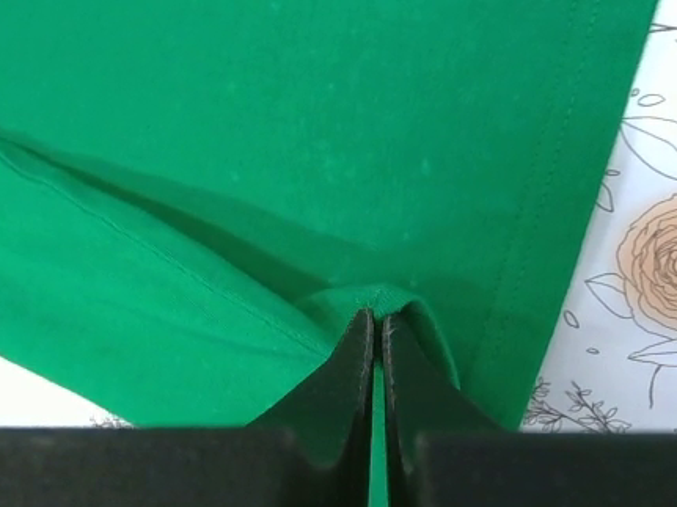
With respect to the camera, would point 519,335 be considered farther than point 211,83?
No

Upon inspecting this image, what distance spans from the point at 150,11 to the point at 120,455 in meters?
0.21

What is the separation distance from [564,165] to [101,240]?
16.3 cm

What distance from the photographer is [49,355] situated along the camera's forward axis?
25.3 cm

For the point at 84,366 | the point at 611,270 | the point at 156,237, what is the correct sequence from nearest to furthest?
the point at 611,270 < the point at 156,237 < the point at 84,366

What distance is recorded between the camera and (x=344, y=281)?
201mm

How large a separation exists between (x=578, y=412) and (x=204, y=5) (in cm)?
17.6

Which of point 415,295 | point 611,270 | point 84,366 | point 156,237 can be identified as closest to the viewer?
point 611,270

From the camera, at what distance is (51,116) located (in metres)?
0.24

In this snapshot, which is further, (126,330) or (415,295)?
(126,330)

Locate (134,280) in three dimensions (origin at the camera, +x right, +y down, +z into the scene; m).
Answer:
(-0.073, 0.009, 0.226)

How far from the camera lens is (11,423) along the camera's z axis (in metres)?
0.27

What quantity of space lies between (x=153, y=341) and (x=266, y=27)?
11.8 centimetres

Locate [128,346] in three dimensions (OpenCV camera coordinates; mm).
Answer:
(-78, 34, 236)

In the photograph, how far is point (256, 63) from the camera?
203 mm

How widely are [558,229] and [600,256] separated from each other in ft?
0.05

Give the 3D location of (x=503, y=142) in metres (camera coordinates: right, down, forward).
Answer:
(0.048, -0.032, 0.175)

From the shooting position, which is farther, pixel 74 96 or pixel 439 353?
pixel 74 96

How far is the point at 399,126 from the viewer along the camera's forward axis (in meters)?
0.19

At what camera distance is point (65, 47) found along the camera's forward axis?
9.17 inches

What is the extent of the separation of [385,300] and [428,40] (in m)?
0.08

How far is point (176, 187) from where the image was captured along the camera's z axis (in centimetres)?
22.2

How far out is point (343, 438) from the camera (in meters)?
0.07
